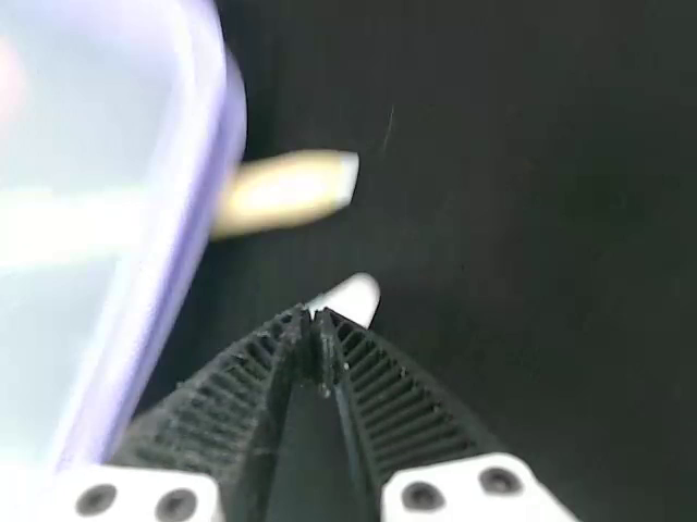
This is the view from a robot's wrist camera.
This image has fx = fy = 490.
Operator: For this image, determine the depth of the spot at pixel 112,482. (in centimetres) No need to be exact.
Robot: About 8 centimetres from the camera.
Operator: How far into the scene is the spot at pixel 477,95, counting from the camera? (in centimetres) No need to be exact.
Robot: I'd estimate 16 centimetres.
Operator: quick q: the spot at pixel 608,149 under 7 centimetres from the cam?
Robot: No.
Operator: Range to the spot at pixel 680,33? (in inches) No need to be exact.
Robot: It's 7 inches away.
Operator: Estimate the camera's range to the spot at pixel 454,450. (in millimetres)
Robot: Maybe 88 millimetres.
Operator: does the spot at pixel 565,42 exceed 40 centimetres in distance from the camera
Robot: No.
